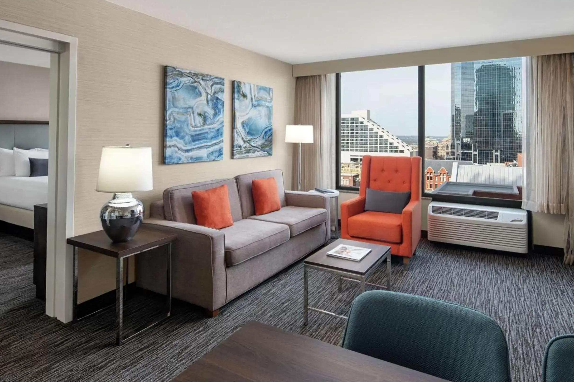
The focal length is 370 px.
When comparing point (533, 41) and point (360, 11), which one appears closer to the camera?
point (360, 11)

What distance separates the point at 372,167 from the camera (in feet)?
15.1

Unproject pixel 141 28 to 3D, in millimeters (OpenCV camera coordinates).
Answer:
(-1272, -1427, 3344)

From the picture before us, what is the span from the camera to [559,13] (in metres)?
3.15

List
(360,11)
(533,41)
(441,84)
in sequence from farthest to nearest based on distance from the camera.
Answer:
(441,84) > (533,41) > (360,11)

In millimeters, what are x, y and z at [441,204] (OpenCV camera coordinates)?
(1979, 173, 4599)

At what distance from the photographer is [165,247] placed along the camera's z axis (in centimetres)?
308

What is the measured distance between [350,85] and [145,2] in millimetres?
3199

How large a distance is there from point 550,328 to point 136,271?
10.9 ft

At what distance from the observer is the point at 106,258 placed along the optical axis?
10.6 feet

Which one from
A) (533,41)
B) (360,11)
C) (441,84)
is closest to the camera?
(360,11)

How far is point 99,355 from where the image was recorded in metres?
2.41

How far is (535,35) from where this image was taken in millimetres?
3792

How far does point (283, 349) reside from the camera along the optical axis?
1018mm

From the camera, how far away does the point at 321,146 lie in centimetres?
550

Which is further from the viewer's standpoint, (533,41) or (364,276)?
(533,41)

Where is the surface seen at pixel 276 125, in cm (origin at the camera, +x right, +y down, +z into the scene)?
(-14, -93, 527)

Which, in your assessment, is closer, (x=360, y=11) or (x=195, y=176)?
(x=360, y=11)

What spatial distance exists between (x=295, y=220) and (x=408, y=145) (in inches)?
88.0

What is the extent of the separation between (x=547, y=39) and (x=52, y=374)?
523cm

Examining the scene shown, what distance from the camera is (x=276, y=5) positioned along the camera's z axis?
123 inches

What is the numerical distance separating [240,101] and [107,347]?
2959 millimetres

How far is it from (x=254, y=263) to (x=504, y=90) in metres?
3.69
